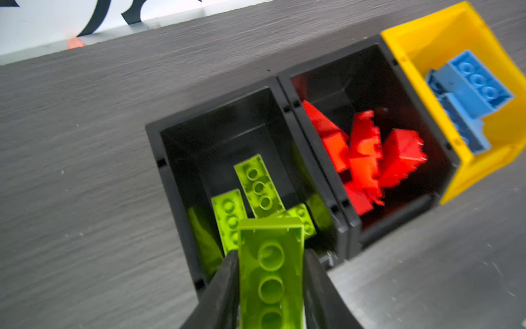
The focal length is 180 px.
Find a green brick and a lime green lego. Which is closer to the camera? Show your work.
Green brick: pixel (227, 203), depth ≈ 19.9 cm
Lime green lego: pixel (271, 239), depth ≈ 8.1 cm
Comparison: 8.1 < 19.9
Answer: lime green lego
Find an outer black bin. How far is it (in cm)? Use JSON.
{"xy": [355, 80], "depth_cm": 22.5}
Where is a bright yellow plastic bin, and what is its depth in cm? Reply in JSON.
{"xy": [426, 41], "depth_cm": 21.3}
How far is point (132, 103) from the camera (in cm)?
24.0
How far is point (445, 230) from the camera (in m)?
0.23
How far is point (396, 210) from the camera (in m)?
0.18
